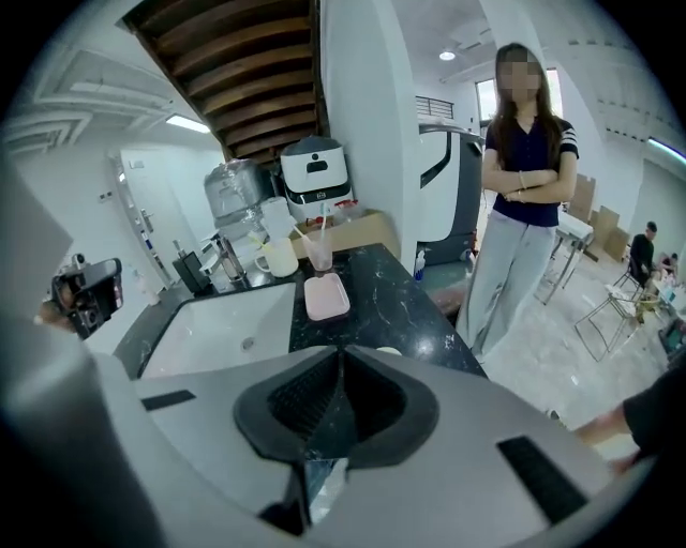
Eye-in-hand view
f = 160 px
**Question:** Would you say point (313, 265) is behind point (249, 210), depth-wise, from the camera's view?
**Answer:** No

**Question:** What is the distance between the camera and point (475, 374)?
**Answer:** Approximately 17.3 centimeters.

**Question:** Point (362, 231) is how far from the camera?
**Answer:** Close to 81.2 centimeters.

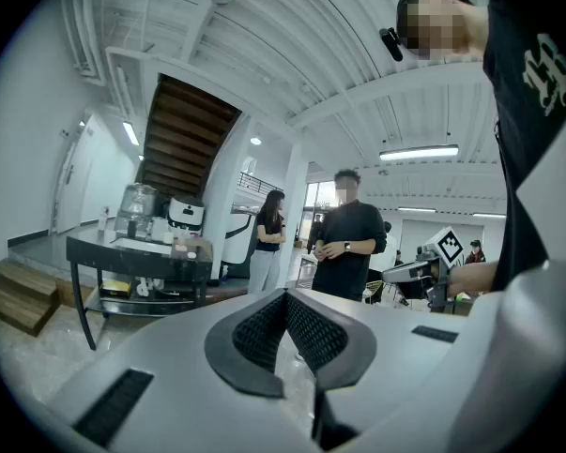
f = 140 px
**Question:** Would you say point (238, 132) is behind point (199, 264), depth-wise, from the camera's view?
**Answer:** Yes

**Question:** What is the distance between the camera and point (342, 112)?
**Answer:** Approximately 155.5 centimeters.

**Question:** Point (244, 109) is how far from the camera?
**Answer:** Close to 153.9 centimeters.

